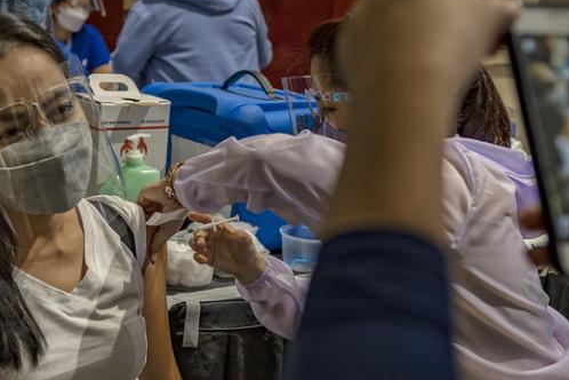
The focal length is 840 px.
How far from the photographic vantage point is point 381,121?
454 mm

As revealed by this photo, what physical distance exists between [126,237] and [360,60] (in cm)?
107

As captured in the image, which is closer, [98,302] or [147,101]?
[98,302]

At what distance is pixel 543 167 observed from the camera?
0.60 metres

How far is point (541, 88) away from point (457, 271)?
687 mm

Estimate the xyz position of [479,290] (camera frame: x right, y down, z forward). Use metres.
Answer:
(0.29, 0.15, 1.29)

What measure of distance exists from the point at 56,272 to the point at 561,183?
38.4 inches

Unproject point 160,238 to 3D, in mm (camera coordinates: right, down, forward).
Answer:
(-228, 89, 1544)

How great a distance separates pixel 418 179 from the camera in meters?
0.45

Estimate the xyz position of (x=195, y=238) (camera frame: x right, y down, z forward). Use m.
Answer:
(-0.17, 0.09, 1.57)

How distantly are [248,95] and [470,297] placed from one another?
3.91 ft

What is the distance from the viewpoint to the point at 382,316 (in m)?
0.44

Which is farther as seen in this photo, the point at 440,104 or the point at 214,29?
the point at 214,29

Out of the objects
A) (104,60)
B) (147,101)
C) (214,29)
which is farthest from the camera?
(104,60)

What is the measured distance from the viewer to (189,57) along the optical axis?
156 inches

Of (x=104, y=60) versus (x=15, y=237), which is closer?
(x=15, y=237)

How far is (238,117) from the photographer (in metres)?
2.12

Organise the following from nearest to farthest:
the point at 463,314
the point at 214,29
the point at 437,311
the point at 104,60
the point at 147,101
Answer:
the point at 437,311 → the point at 463,314 → the point at 147,101 → the point at 214,29 → the point at 104,60

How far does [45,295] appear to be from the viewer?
1.33m

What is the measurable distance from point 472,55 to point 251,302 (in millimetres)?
1165

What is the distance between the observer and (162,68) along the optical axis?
4.01 meters

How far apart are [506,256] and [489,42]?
0.83 m

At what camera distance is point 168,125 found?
7.03 feet
